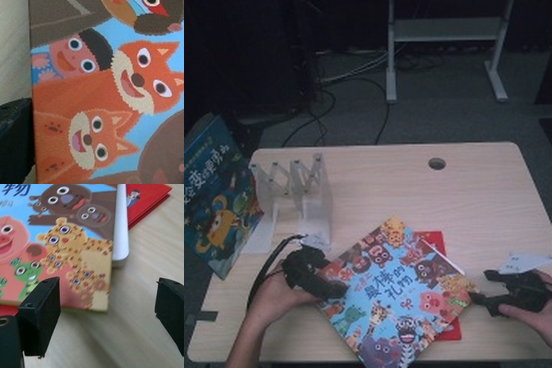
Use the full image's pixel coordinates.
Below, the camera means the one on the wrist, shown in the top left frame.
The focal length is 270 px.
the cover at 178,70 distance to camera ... 9.4 centimetres.
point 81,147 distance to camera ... 8.2 centimetres.
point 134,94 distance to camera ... 8.9 centimetres.
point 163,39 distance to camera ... 9.7 centimetres.
